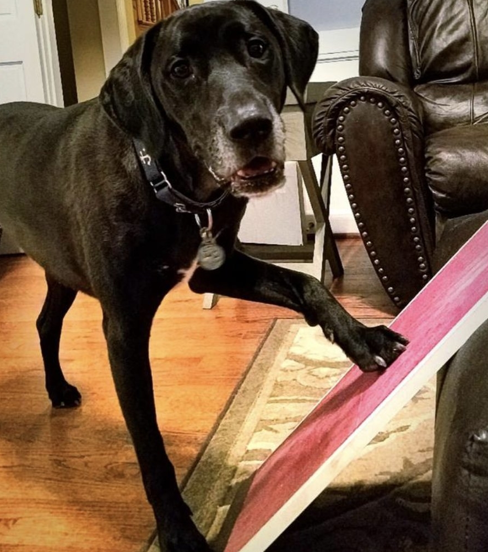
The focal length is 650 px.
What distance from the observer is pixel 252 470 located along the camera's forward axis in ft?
4.41

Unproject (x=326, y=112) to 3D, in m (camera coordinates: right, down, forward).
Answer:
(0.26, -0.52, 2.07)

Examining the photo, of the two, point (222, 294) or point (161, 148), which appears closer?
point (161, 148)

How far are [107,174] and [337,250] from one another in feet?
6.37

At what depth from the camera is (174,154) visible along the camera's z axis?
3.71 feet

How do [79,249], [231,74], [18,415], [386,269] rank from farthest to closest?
[386,269], [18,415], [79,249], [231,74]

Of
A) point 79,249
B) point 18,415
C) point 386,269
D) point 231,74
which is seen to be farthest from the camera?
point 386,269

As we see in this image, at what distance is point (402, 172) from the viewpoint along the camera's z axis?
2005 mm

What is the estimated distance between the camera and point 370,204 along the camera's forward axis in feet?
6.86

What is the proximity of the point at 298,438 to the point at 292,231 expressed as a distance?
1772 mm

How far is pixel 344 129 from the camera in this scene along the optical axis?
2.06 meters

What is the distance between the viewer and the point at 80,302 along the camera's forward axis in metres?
2.66

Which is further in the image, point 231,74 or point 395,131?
point 395,131

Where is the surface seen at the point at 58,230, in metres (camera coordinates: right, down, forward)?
(-0.39, -0.10, 1.35)

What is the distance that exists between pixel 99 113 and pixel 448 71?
200cm

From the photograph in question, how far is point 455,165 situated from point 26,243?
1.21 m

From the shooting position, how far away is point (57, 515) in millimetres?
1273

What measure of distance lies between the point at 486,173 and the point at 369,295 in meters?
0.75

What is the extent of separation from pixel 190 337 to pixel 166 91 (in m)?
1.20

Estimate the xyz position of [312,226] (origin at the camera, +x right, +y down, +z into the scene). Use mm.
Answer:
(329, -237, 3123)

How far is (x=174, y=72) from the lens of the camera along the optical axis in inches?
42.8

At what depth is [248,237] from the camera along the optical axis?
2.87m

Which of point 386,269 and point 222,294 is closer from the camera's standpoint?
point 222,294
